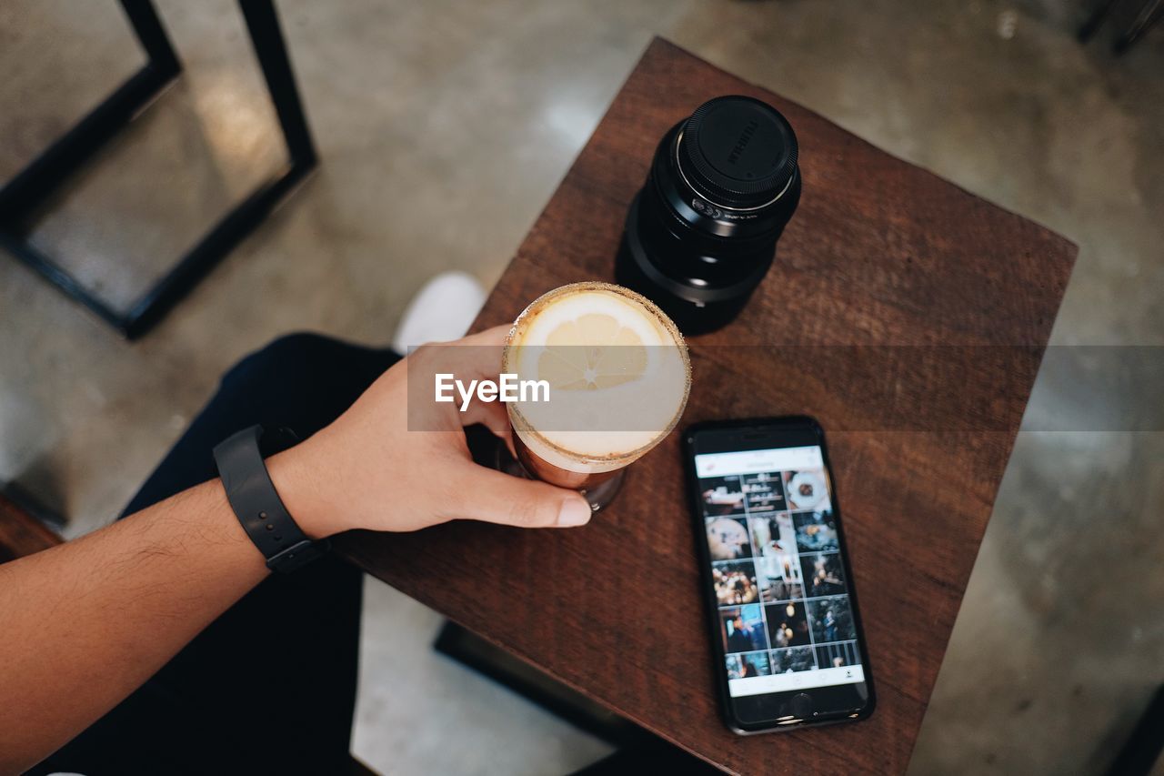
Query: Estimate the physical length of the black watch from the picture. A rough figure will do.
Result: Roughly 0.06 meters.
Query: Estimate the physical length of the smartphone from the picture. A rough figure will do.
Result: Roughly 0.14 meters.
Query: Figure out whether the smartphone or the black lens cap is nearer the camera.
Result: The black lens cap sits closer.
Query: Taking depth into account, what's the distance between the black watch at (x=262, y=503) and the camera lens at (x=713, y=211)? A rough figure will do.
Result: Somewhere around 0.23 meters.
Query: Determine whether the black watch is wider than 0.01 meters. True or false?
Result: true
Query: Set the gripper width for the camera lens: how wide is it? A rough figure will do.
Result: Maybe 0.06 meters.
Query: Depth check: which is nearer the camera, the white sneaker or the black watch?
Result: The black watch, I think.
